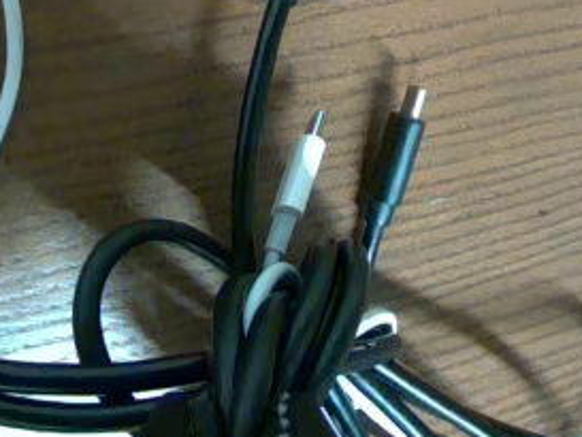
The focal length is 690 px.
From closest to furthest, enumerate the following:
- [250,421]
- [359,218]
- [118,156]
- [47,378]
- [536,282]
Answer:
[250,421] → [47,378] → [118,156] → [359,218] → [536,282]

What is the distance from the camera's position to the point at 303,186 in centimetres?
15.5

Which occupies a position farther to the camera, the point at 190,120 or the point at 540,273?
the point at 540,273

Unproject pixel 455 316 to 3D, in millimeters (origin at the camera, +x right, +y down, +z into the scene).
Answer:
(42, 25, 185)

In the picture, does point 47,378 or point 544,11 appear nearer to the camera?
point 47,378

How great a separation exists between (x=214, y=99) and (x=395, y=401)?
76 millimetres

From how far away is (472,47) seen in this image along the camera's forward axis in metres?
0.175

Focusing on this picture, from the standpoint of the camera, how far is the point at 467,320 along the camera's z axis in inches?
7.37

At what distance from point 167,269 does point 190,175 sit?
0.021 m

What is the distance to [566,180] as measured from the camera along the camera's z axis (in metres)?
0.193

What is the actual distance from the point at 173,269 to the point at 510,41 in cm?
10.3

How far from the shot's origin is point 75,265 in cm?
14.4

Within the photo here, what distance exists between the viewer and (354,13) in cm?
16.1

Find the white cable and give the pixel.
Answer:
(11, 60)

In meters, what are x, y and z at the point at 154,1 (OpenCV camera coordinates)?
(-0.029, -0.046, 0.142)

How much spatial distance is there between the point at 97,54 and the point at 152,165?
0.026m

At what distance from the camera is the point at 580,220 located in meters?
0.197

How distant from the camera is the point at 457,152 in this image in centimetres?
17.8
